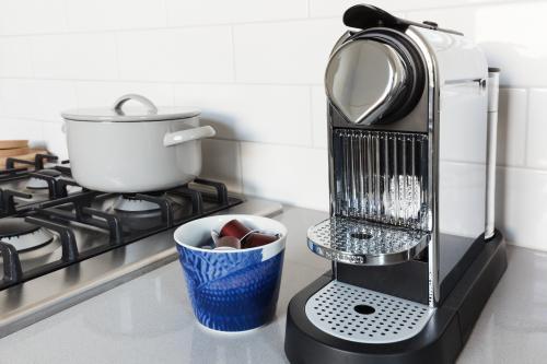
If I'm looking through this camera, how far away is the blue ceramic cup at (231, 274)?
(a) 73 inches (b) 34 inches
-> (b)
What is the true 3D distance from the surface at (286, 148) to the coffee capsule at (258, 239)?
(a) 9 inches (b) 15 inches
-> (b)
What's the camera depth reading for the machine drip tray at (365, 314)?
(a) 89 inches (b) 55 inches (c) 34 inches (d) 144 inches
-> (c)
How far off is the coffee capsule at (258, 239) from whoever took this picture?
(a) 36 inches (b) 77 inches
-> (a)
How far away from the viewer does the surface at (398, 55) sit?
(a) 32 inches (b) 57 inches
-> (a)
